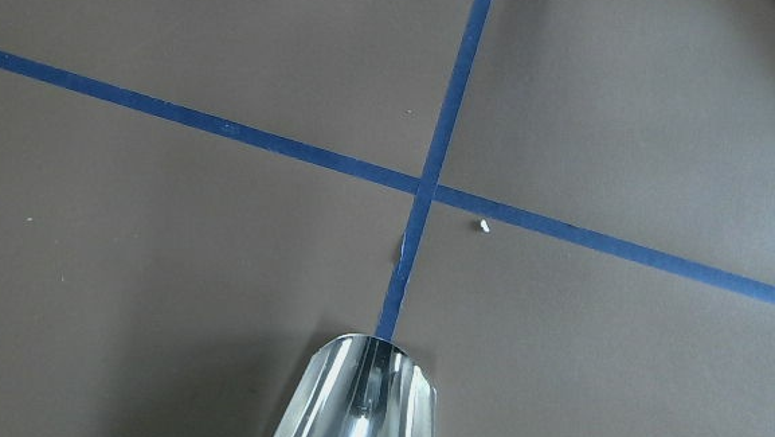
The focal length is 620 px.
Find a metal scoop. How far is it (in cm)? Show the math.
Location: (361, 406)
Opposite edges: (292, 398), (434, 398)
Apparent span = 434 − 292 = 142 px
True span ≈ 7.9 cm
Depth = focal length × true span / apparent span = 620 × 7.9 / 142 = 34.5 cm
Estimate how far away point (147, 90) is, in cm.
36.5
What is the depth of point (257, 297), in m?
0.35
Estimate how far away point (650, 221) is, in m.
0.36
